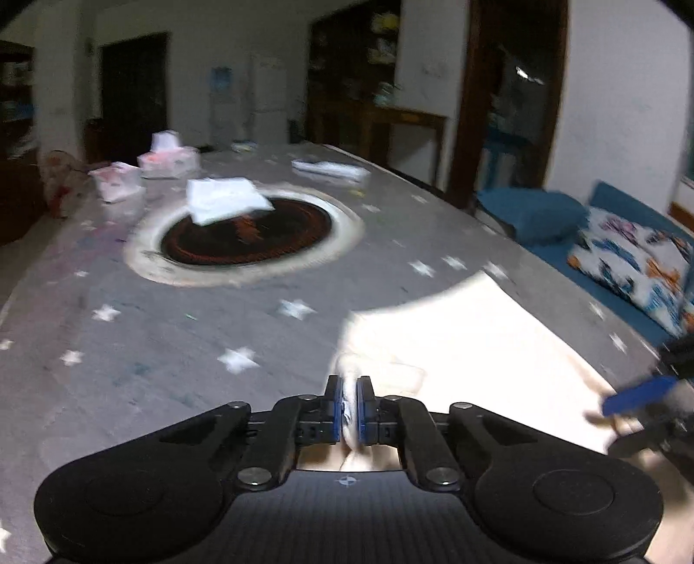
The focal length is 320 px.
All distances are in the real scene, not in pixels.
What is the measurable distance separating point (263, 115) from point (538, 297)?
448.3 cm

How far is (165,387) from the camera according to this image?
183 mm

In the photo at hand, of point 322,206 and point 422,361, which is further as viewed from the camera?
point 322,206

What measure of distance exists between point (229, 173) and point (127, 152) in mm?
4301

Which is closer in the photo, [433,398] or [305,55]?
[433,398]

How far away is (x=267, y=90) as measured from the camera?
11.551ft

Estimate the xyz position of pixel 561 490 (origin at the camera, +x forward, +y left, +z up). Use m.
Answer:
(0.046, -0.042, -0.037)

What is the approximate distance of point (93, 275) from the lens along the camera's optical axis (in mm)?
283

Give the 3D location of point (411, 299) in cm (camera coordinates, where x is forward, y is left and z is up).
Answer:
(28.3, -5.5, 0.5)

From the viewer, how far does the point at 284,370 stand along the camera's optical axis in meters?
0.21

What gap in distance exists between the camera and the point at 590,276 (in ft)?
3.40

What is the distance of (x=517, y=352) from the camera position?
0.730ft

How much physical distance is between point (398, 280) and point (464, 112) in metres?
2.34

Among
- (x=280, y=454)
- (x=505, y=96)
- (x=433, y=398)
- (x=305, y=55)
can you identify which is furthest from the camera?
(x=305, y=55)

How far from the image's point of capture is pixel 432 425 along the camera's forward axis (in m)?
0.08

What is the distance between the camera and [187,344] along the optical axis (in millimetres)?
217

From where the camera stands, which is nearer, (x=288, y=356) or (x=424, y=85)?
(x=288, y=356)

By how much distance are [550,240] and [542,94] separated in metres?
2.89

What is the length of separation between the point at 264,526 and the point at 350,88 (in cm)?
425.7

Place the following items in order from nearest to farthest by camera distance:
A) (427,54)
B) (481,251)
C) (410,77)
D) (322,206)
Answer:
(481,251) → (322,206) → (427,54) → (410,77)

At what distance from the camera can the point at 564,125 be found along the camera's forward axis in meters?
1.34

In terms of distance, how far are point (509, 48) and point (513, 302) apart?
12.392ft

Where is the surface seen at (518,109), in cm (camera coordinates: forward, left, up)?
(294.2, -201.3, 234.0)
